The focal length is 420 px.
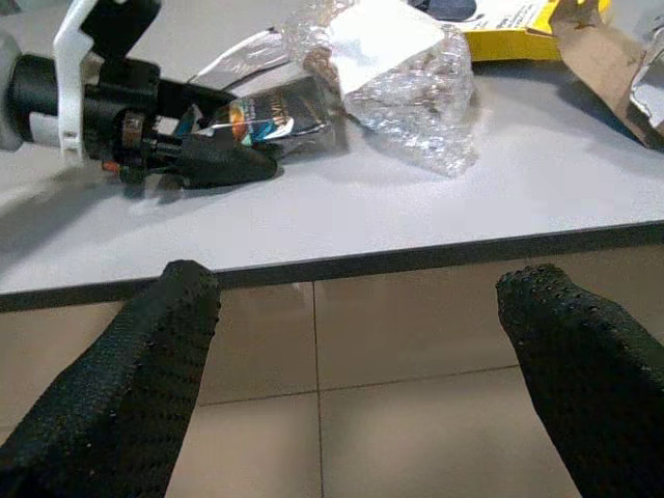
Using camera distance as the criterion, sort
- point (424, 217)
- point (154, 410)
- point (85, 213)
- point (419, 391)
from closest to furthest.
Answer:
point (154, 410) → point (424, 217) → point (85, 213) → point (419, 391)

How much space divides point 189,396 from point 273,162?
0.598ft

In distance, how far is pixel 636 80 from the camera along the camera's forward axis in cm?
20.9

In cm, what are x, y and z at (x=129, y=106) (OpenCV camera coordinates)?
(-10.4, -7.1, 21.4)

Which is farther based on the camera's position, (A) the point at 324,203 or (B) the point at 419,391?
(B) the point at 419,391

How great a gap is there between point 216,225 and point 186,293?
0.499 feet

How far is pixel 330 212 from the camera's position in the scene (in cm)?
22.2

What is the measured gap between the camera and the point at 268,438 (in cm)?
83.2

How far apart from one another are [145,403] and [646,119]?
0.261 metres

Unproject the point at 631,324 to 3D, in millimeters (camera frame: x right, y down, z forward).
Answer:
(49, 13, 69)

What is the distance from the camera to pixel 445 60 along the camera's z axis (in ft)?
0.752

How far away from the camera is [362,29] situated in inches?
8.97

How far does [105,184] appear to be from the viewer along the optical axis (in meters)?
0.275

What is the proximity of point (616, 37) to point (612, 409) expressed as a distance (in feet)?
0.843

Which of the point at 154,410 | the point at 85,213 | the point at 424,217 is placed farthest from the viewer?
the point at 85,213

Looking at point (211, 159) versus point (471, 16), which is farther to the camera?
point (471, 16)

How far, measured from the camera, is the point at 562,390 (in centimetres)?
7.6

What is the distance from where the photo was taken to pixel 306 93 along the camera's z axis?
9.86 inches

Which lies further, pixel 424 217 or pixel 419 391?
pixel 419 391

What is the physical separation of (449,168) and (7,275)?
0.812ft

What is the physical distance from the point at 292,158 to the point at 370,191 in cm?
6.3

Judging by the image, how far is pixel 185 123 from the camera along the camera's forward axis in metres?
0.251

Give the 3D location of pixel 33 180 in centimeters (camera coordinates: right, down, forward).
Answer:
(-21.1, -4.5, 29.5)
